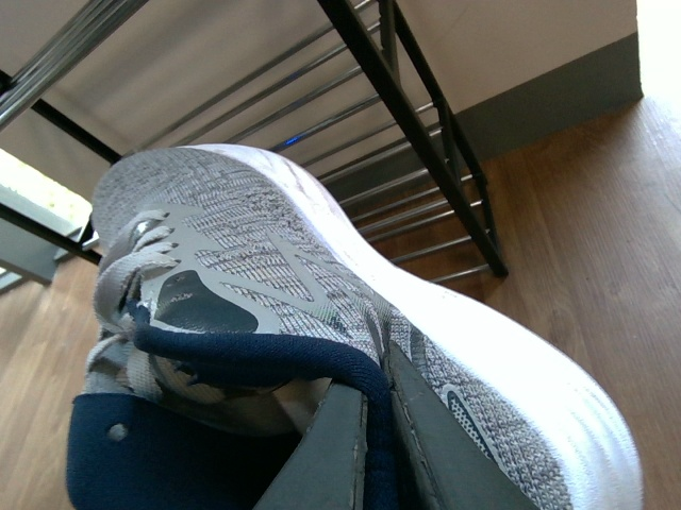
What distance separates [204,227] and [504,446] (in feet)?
0.341

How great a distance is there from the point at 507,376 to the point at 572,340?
49.4 centimetres

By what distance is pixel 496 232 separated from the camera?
64.2 cm

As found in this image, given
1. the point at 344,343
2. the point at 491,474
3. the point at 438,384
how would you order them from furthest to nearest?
the point at 438,384
the point at 344,343
the point at 491,474

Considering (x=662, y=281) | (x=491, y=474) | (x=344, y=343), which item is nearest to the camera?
(x=491, y=474)

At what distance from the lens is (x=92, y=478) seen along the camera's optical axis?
112 mm

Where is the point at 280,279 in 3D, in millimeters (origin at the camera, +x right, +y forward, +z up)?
(-15, 105, -5)

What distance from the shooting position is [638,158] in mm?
591

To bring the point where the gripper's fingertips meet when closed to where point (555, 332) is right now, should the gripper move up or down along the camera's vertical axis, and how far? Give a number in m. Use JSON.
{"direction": "down", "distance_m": 0.070}

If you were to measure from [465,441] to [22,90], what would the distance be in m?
0.579

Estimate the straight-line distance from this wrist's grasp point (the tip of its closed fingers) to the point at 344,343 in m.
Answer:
0.021

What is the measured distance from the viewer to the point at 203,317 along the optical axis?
0.097m

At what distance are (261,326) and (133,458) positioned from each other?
5.9 cm

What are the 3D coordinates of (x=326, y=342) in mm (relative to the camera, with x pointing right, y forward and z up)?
(-3, 80, -16)

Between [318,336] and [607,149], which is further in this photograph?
[607,149]

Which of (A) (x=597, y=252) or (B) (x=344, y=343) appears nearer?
(B) (x=344, y=343)

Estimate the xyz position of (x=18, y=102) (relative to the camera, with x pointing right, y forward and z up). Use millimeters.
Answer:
(-358, 467, 176)

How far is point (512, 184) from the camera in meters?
0.677

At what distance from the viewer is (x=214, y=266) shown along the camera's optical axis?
4.47 inches

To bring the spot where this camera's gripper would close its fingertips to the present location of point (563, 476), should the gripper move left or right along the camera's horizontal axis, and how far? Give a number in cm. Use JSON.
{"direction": "right", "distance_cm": 3.9}

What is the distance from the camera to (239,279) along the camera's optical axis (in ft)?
0.348

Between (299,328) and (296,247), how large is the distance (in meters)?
0.037

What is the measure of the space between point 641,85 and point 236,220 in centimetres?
71.9

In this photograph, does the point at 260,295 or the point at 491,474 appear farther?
the point at 260,295

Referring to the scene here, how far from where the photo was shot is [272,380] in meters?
0.085

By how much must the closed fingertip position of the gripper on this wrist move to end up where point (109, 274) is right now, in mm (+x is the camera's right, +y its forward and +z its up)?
(-75, 22, 18)

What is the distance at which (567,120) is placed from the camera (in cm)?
65.6
